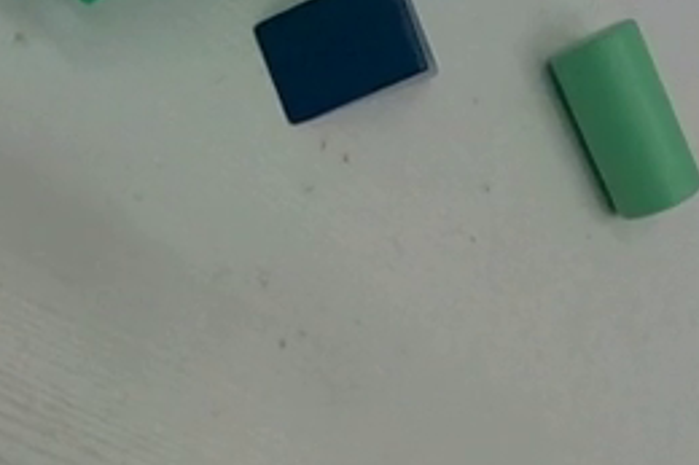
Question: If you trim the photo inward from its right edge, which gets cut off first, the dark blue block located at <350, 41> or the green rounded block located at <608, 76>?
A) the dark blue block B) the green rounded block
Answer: B)

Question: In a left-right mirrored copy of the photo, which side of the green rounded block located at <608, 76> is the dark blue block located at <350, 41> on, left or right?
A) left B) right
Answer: B)

